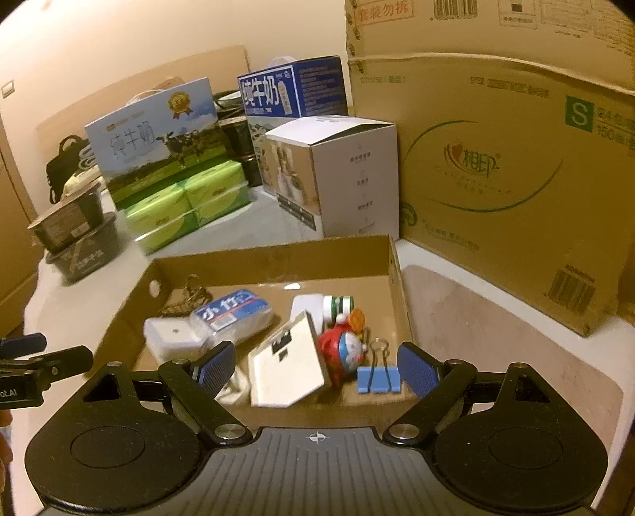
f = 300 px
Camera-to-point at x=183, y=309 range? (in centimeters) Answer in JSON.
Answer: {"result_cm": 37.4}
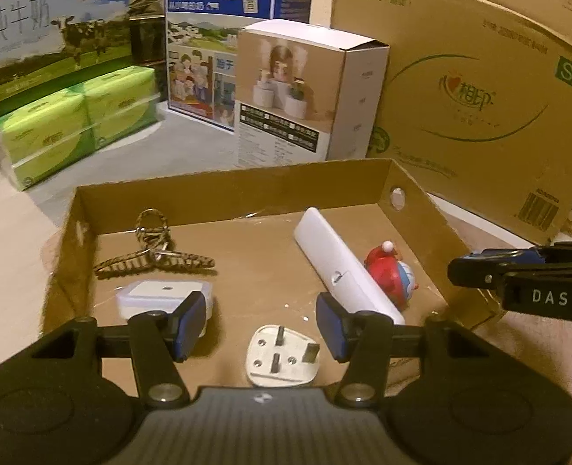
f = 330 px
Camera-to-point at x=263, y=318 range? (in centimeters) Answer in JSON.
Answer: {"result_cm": 26.1}
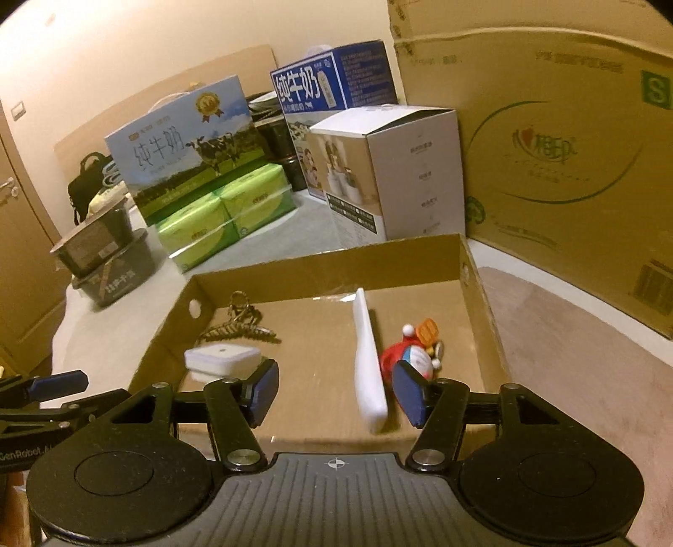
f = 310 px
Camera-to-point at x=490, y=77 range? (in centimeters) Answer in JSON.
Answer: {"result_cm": 23.5}
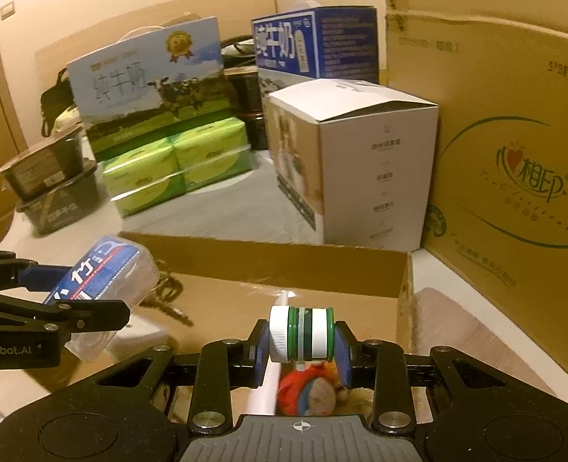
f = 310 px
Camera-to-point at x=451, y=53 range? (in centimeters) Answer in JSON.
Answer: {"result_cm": 22.3}
